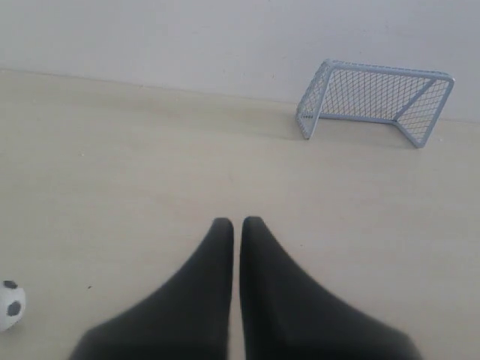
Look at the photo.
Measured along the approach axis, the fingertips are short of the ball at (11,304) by 0.117 metres.
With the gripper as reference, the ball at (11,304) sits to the left.
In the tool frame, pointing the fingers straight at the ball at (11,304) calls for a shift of 0.167 metres to the left and 0.119 metres down.
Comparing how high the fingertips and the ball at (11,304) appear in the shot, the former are higher.
